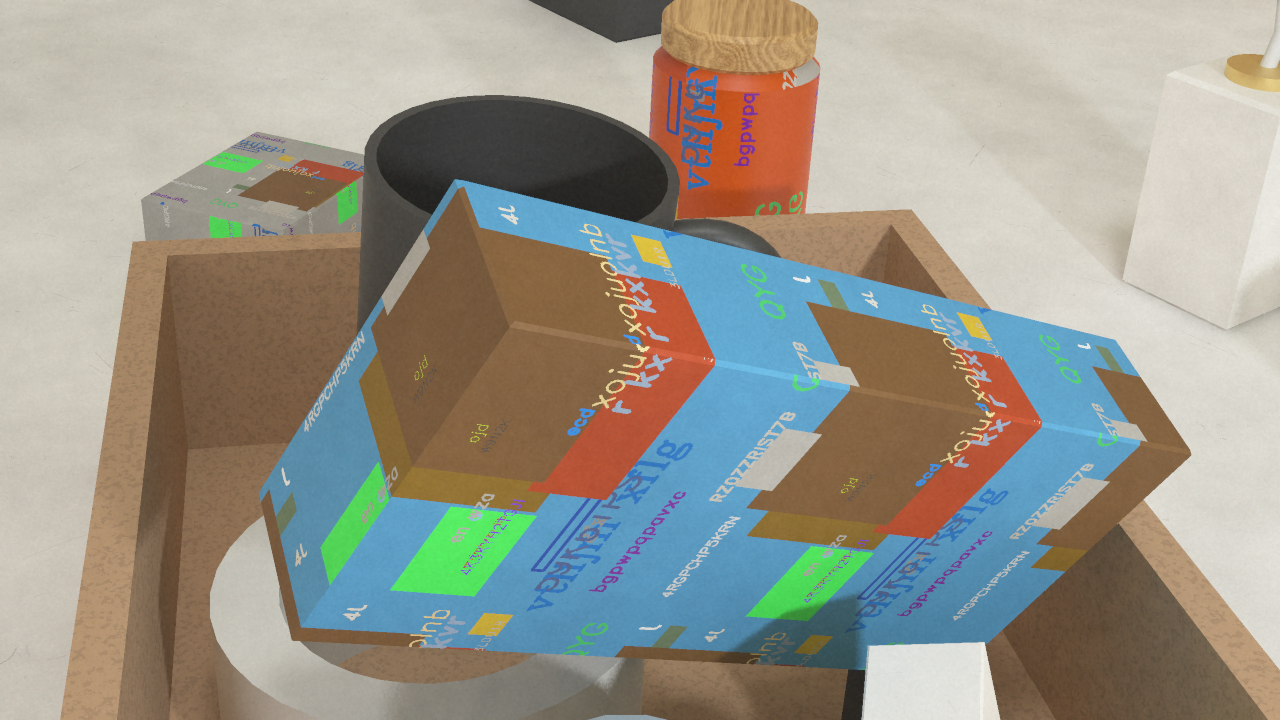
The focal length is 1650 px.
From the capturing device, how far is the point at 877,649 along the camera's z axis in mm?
336

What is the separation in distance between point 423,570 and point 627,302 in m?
0.066

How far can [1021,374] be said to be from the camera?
35.1 centimetres

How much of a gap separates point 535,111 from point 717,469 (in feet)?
0.536

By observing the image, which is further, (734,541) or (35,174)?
(35,174)

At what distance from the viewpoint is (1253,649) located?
0.371 m

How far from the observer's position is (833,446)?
32.1 centimetres

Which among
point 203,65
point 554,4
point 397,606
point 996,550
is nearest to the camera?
point 397,606

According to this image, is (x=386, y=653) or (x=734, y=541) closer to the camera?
(x=734, y=541)

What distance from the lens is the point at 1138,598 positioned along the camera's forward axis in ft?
1.327

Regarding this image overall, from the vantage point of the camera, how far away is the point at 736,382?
0.969ft

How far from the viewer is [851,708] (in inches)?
16.64

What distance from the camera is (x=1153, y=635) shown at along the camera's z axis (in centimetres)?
39.8

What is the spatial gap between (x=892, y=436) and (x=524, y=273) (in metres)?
0.090

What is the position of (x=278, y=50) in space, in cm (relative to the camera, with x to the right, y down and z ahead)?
(-19.7, -16.9, 90.0)

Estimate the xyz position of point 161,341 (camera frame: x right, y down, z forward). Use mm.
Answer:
(-139, -5, 479)

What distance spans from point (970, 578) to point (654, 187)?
0.130 meters
